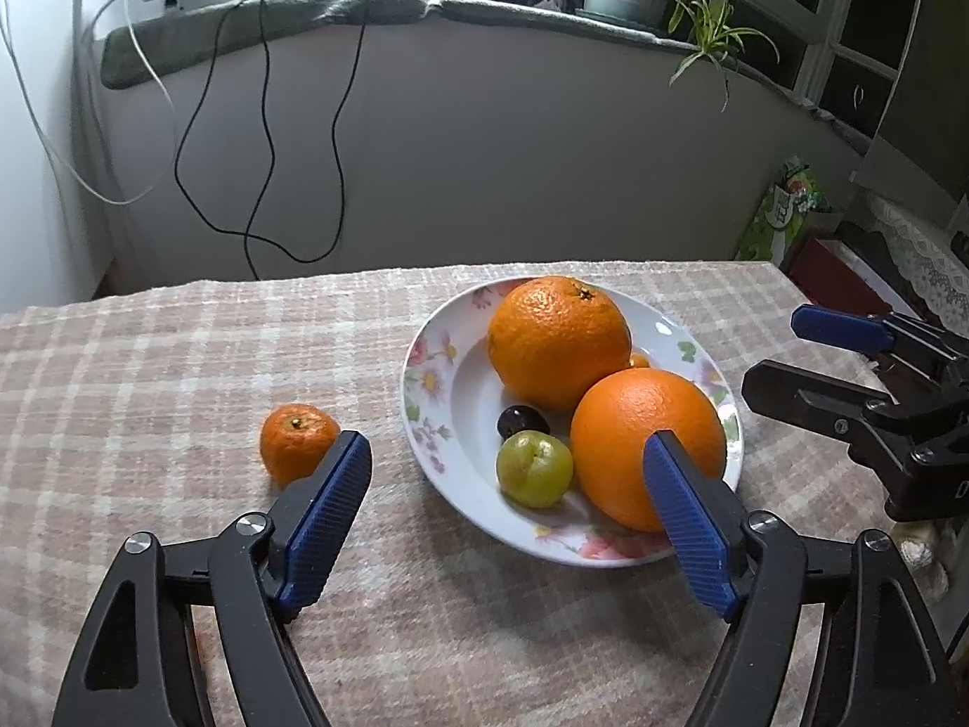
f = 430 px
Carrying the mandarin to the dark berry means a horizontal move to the right in the frame.
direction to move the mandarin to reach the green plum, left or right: right
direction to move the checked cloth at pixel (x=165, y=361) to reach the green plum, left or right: right
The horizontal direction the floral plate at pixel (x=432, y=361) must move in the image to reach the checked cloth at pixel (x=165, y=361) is left.
